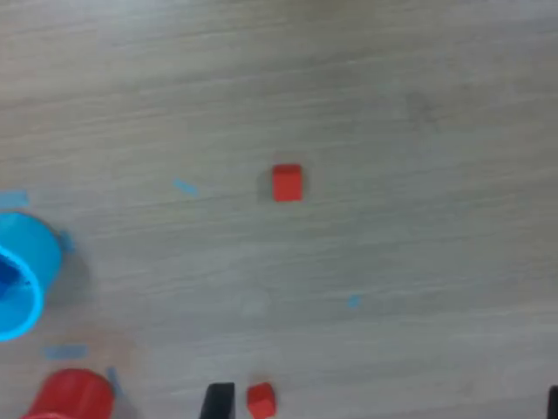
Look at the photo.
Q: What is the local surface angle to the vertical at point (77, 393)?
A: 6 degrees
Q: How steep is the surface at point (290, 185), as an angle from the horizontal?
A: 5 degrees
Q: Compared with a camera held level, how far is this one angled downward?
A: 65 degrees
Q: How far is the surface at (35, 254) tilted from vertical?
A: 7 degrees
